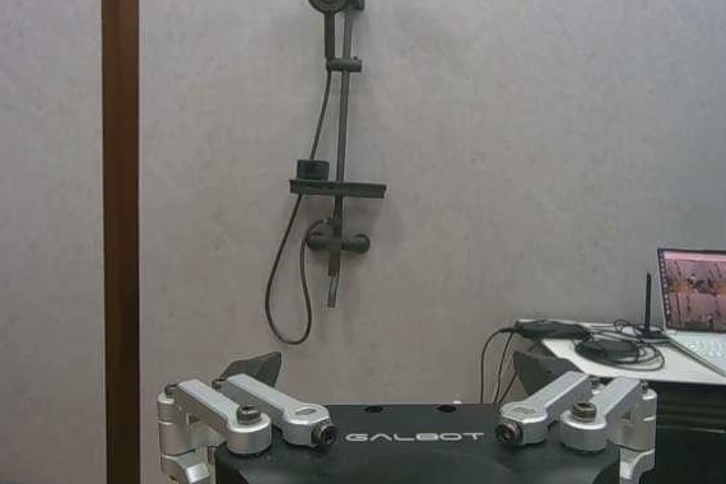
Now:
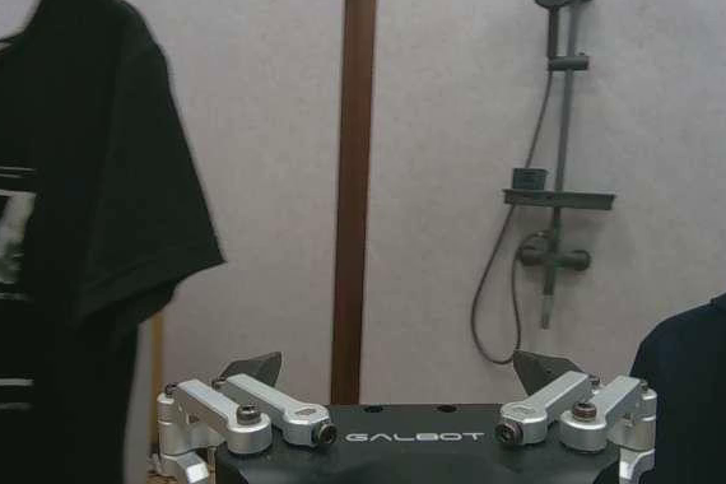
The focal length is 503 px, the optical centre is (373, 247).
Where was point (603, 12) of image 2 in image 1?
[372, 21]
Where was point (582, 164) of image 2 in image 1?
[359, 157]
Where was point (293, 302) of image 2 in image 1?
[72, 302]
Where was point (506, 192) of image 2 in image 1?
[292, 183]
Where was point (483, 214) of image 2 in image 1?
[273, 203]
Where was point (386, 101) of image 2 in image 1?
[170, 87]
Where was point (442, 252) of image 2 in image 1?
[234, 241]
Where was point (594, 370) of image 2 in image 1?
[376, 340]
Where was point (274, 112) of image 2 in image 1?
[38, 91]
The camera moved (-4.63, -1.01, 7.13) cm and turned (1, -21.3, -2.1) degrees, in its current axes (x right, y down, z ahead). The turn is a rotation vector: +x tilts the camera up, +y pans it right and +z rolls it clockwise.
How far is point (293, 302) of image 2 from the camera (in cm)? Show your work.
Same point in image 1: (72, 302)
Lens distortion: small
Without the rotation = (72, 302) rotated by (-1, 21.3, 2.1) degrees = (286, 297)
Parallax in x = 286 - 293 = -7 px, too small to triangulate
Depth by eye ≈ 174.2 cm
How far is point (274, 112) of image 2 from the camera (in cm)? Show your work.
Same point in image 1: (38, 91)
Lens distortion: small
Without the rotation = (38, 91) rotated by (-1, 21.3, 2.1) degrees = (268, 115)
Parallax in x = 268 - 274 = -6 px, too small to triangulate
Depth by eye ≈ 172.1 cm
